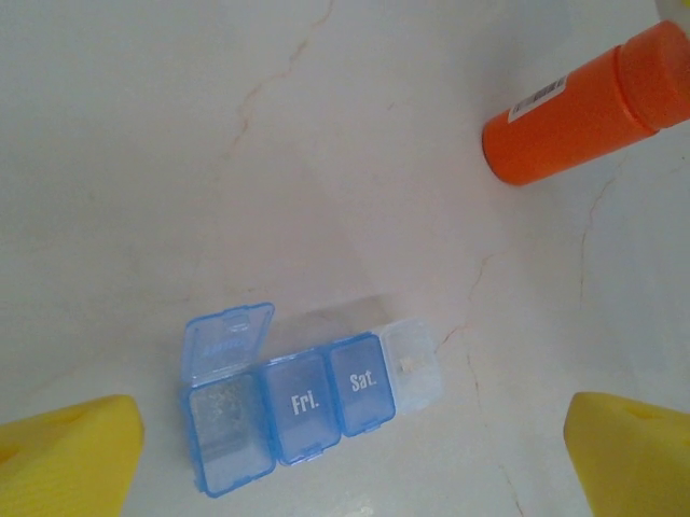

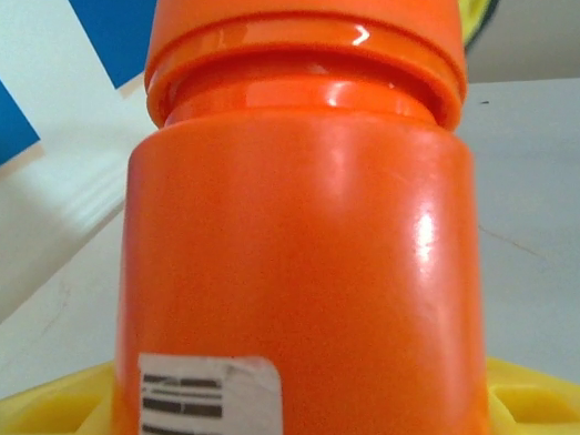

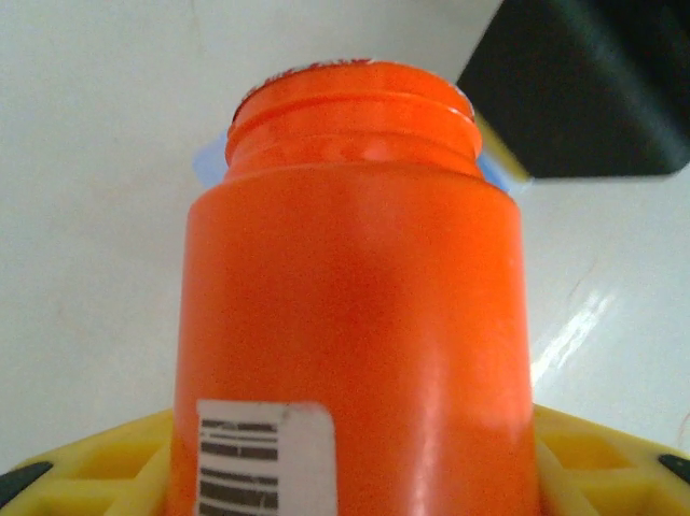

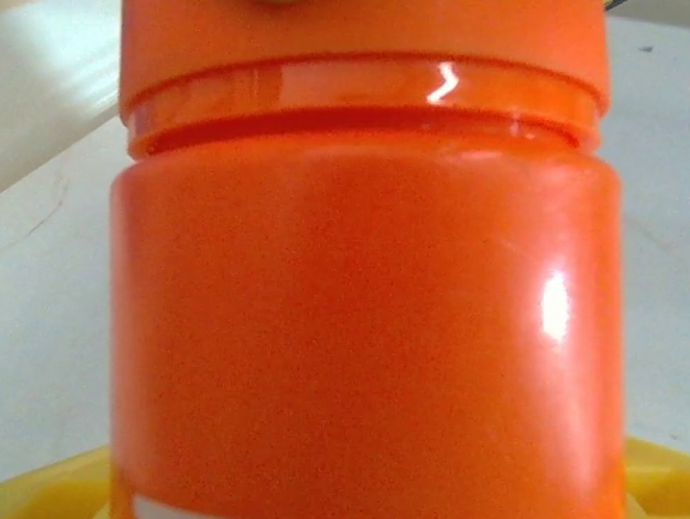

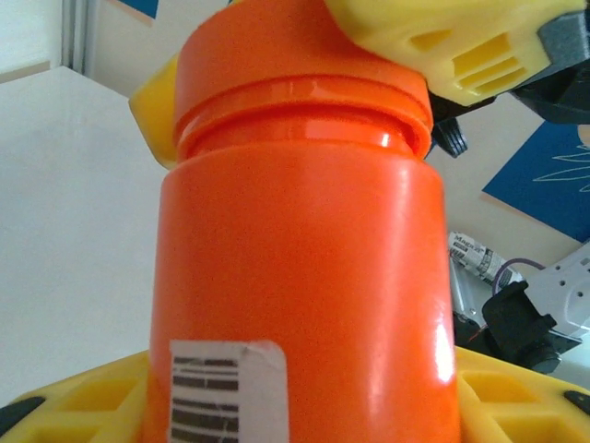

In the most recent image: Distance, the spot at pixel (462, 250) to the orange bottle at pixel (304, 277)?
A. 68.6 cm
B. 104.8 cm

A. 68.6 cm

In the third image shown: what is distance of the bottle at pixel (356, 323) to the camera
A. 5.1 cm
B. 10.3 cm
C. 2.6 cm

A. 5.1 cm

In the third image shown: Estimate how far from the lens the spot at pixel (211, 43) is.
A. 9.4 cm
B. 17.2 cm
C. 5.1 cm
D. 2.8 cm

B. 17.2 cm

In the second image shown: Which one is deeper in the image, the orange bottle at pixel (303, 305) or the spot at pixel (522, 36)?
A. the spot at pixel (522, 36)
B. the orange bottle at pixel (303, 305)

A. the spot at pixel (522, 36)

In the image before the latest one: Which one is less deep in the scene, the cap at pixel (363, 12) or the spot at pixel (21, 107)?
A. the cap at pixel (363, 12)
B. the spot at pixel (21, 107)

A. the cap at pixel (363, 12)

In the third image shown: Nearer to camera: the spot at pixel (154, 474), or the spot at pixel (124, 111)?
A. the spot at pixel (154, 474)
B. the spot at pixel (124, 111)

A. the spot at pixel (154, 474)

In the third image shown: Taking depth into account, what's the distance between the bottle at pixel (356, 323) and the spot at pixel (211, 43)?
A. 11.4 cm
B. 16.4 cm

B. 16.4 cm

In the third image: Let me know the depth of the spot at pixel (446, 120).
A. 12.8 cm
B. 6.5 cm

B. 6.5 cm

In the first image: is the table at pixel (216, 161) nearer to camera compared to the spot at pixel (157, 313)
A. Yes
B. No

B. No

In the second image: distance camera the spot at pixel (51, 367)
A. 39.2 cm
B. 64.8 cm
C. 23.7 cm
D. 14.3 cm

A. 39.2 cm

